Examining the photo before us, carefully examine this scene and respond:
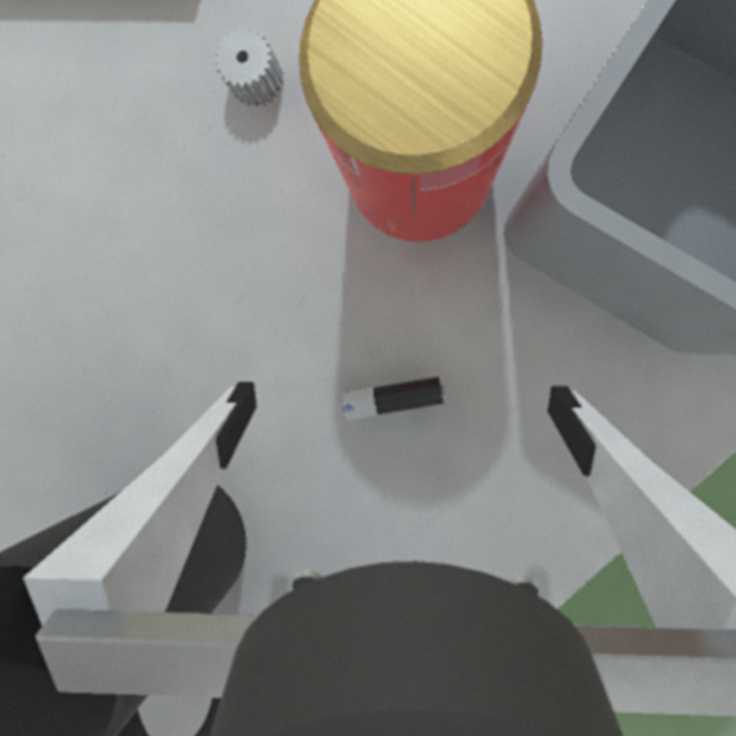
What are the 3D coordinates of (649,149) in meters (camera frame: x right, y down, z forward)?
(0.139, -0.108, 0.227)

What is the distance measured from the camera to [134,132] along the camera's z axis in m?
0.260

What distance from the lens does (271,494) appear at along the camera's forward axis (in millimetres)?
263

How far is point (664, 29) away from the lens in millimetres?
217

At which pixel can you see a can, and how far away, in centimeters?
(420, 77), 13.5 centimeters

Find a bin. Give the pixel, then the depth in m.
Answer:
(715, 139), 0.224 m

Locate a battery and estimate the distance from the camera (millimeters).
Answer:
[393, 398], 238 millimeters

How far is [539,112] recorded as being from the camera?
23.5 centimetres

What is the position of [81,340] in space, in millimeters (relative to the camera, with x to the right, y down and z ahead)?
(-162, -16, 270)

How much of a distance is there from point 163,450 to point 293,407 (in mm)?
78

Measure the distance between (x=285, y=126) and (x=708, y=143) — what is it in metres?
0.214

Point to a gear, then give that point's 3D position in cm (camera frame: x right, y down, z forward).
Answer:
(248, 67), at (-6.0, -15.0, 22.9)

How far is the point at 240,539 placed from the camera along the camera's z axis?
257 millimetres

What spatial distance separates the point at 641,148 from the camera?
0.228 meters

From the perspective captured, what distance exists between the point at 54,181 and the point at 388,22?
0.747 feet

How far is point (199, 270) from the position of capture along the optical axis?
10.25 inches

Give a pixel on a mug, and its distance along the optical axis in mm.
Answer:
[9,679], 197 mm

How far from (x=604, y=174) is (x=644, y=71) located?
0.179ft

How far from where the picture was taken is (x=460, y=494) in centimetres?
25.1
